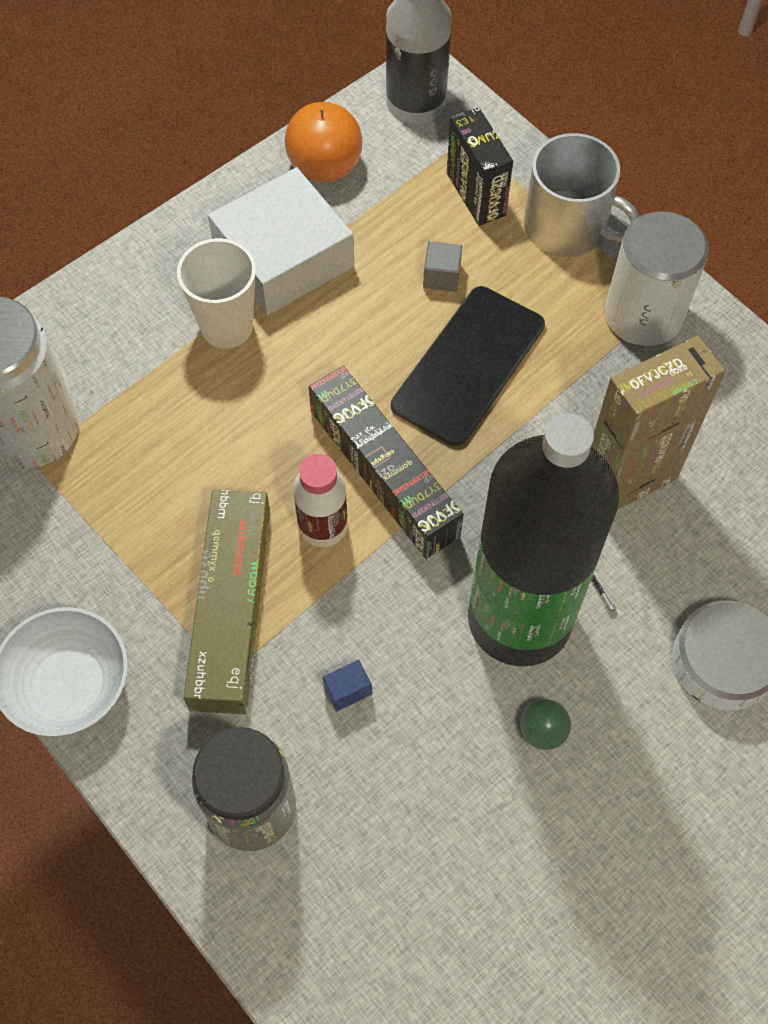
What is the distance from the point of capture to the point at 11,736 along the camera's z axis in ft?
6.45

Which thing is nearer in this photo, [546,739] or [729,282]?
[546,739]

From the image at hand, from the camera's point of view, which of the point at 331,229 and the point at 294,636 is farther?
the point at 331,229

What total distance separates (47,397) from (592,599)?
0.48 m

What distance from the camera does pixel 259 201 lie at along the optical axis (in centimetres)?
120.9

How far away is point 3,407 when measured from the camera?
1.04 metres

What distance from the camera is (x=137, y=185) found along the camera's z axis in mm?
2430

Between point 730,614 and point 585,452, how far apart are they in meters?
0.32

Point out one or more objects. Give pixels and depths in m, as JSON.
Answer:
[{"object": "can", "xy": [655, 278], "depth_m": 1.105}]

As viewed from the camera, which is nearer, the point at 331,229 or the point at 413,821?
the point at 413,821

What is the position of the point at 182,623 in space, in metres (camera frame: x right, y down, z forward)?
(-0.168, 0.093, 1.080)

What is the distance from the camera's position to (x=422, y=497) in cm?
108.0

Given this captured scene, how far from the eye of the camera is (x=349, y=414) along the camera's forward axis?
1.11 metres

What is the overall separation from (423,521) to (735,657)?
27.3 cm

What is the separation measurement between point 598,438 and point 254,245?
373mm

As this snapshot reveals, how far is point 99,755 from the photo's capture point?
1.03m

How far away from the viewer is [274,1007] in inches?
37.37

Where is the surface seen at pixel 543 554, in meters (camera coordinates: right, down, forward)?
(0.106, 0.028, 0.863)
